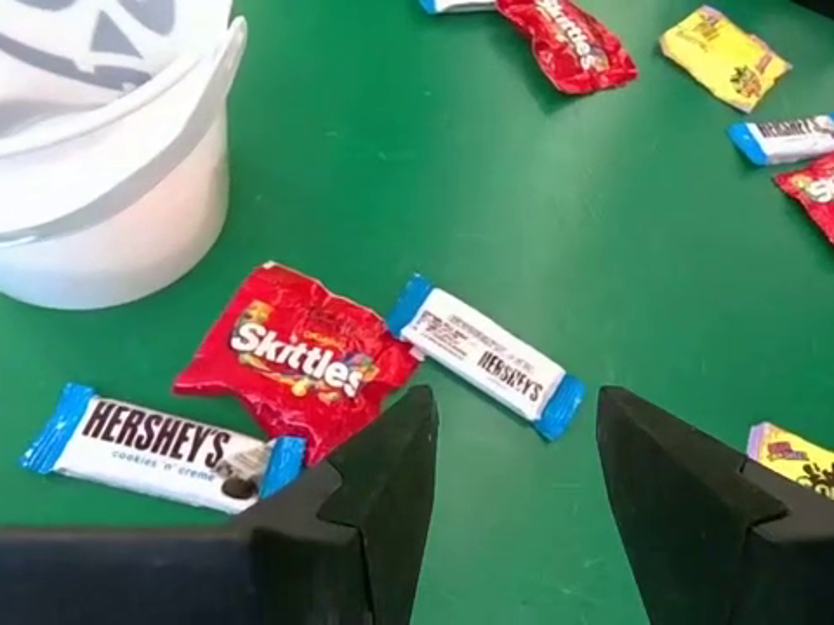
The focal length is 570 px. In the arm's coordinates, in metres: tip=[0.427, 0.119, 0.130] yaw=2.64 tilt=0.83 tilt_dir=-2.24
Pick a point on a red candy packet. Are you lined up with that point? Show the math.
Red candy packet: pixel (301, 353)
Spot straight below the gripper: (439, 513)
Error right in the picture ≈ -0.061 m
Error up in the picture ≈ 0.060 m
Picture right, in the arm's axes = (cos(yaw), sin(yaw)) = (cos(2.64), sin(2.64)) = (-0.877, 0.481)
Picture up, in the arm's axes = (-sin(yaw), cos(yaw)) = (-0.481, -0.877)
Move = error right · picture right + error up · picture up = -0.061 · (-0.877, 0.481) + 0.060 · (-0.481, -0.877) = (0.025, -0.082) m
New position = tip + move = (0.427, 0.119) + (0.025, -0.082) = (0.452, 0.037) m
Distance to move = √(0.025² + (-0.082)²) = 0.086 m
Lined up (within 0.02 m)? 0.086 ≥ 0.02, so no
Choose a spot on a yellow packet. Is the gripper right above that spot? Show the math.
Yellow packet: pixel (734, 63)
Spot straight below the gripper: (439, 513)
Error right in the picture ≈ 0.192 m
Error up in the picture ≈ 0.295 m
Picture right, in the arm's axes = (cos(yaw), sin(yaw)) = (cos(2.64), sin(2.64)) = (-0.877, 0.481)
Picture up, in the arm's axes = (-sin(yaw), cos(yaw)) = (-0.481, -0.877)
Move = error right · picture right + error up · picture up = 0.192 · (-0.877, 0.481) + 0.295 · (-0.481, -0.877) = (-0.310, -0.166) m
New position = tip + move = (0.427, 0.119) + (-0.310, -0.166) = (0.117, -0.047) m
Distance to move = √((-0.310)² + (-0.166)²) = 0.352 m
Lined up (within 0.02 m)? 0.352 ≥ 0.02, so no
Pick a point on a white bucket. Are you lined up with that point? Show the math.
White bucket: pixel (70, 210)
Spot straight below the gripper: (439, 513)
Error right in the picture ≈ -0.117 m
Error up in the picture ≈ 0.063 m
Picture right, in the arm's axes = (cos(yaw), sin(yaw)) = (cos(2.64), sin(2.64)) = (-0.877, 0.481)
Picture up, in the arm's axes = (-sin(yaw), cos(yaw)) = (-0.481, -0.877)
Move = error right · picture right + error up · picture up = -0.117 · (-0.877, 0.481) + 0.063 · (-0.481, -0.877) = (0.072, -0.112) m
New position = tip + move = (0.427, 0.119) + (0.072, -0.112) = (0.499, 0.007) m
Distance to move = √(0.072² + (-0.112)²) = 0.133 m
Lined up (within 0.02 m)? 0.133 ≥ 0.02, so no
